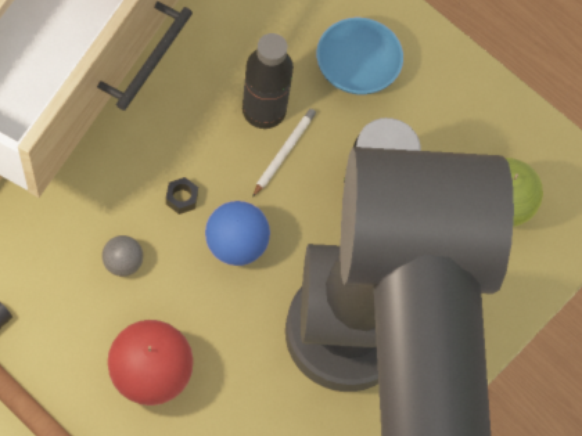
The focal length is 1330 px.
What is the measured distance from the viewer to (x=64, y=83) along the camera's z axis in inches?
47.00

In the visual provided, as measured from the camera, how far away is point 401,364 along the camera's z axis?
86.8cm

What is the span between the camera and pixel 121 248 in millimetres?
1340

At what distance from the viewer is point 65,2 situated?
52.81 inches

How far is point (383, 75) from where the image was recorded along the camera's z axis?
1485mm

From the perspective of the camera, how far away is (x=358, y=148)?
90.3cm

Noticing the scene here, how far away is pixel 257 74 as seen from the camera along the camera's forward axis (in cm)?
136.1
